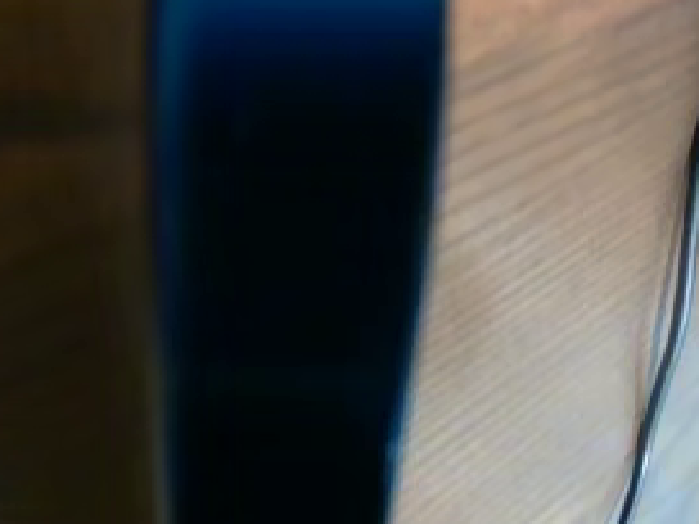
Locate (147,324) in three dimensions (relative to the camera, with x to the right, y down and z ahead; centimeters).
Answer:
(-2.8, 0.9, 11.1)

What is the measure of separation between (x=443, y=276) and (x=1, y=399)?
0.09 m

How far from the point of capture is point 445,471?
0.647 feet

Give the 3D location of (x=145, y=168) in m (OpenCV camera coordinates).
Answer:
(-0.025, -0.011, 0.102)

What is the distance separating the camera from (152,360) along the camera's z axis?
4.48 inches

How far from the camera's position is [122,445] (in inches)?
4.56

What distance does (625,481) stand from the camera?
1.027 ft

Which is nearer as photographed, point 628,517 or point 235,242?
point 235,242

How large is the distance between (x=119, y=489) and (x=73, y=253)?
0.04 meters

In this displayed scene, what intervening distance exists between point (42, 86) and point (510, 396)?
0.15 m

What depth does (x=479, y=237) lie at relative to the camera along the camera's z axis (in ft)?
0.55

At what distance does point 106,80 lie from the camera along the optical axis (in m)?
0.09

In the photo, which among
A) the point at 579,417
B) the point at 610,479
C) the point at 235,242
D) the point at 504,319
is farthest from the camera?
the point at 610,479

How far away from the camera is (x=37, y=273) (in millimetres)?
95

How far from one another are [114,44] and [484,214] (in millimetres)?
90

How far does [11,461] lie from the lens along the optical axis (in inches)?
4.01

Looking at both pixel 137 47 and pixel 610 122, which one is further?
pixel 610 122

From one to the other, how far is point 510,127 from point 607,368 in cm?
11.5

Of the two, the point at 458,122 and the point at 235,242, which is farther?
the point at 458,122

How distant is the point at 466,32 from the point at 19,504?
99 millimetres

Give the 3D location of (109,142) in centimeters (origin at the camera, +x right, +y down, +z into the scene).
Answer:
(-2.8, -1.4, 9.7)

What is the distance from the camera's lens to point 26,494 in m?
0.11

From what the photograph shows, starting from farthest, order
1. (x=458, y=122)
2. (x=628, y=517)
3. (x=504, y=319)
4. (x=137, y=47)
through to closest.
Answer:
(x=628, y=517)
(x=504, y=319)
(x=458, y=122)
(x=137, y=47)
